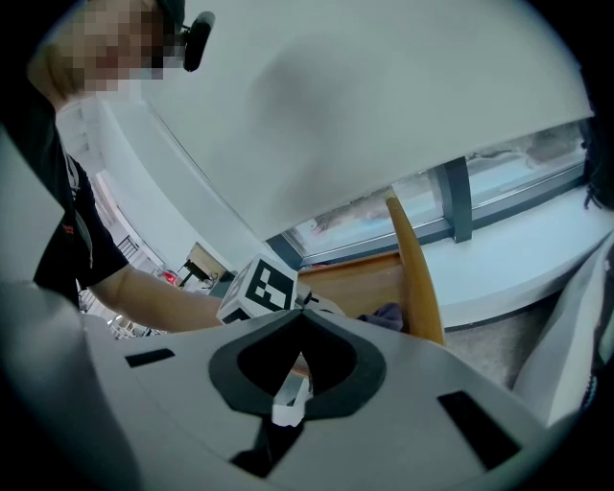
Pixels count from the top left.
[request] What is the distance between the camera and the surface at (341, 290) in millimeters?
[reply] Somewhere near 360 mm.
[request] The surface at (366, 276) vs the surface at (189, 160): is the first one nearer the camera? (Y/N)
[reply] Y
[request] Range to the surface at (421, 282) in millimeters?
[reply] That's 119 mm.
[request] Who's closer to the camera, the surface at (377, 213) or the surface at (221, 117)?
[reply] The surface at (221, 117) sits closer.
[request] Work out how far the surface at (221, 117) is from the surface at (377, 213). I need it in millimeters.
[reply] It's about 920 mm.
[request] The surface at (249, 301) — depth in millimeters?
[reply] That's 116 mm.
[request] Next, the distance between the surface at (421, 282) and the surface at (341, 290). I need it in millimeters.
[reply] Looks like 257 mm.
